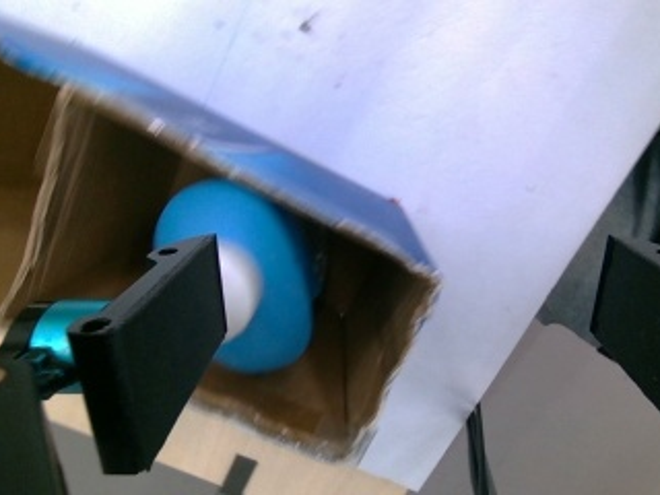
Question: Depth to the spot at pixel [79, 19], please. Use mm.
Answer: around 307 millimeters

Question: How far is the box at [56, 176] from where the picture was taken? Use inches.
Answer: around 6.9 inches

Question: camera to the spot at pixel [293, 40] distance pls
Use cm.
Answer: around 30.4 centimeters

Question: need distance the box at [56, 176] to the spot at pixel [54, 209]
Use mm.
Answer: around 14 millimeters

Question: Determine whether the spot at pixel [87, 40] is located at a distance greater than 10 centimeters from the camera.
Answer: yes

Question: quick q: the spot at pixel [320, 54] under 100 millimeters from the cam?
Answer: no

